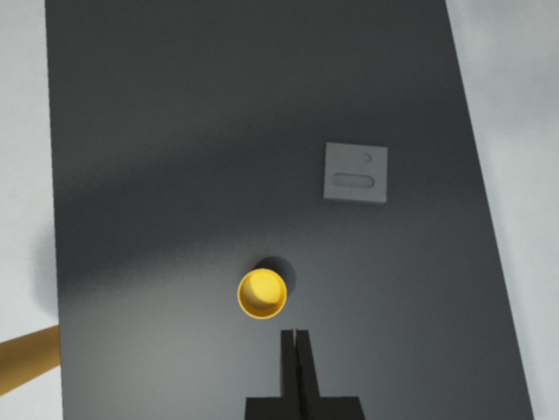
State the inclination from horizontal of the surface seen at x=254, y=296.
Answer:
0 degrees.
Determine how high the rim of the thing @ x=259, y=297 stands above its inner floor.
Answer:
3.6 centimeters.
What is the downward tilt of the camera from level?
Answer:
81 degrees.
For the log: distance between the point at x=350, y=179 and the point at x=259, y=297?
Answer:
18.8 centimeters.
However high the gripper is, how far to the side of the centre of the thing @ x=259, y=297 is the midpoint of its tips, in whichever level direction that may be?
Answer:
0.9 centimeters.
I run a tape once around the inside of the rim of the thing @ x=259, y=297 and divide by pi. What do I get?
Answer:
5.3 centimeters.
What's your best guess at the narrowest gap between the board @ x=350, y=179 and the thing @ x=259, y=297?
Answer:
11.3 centimeters.
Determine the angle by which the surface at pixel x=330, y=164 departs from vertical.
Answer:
89 degrees.
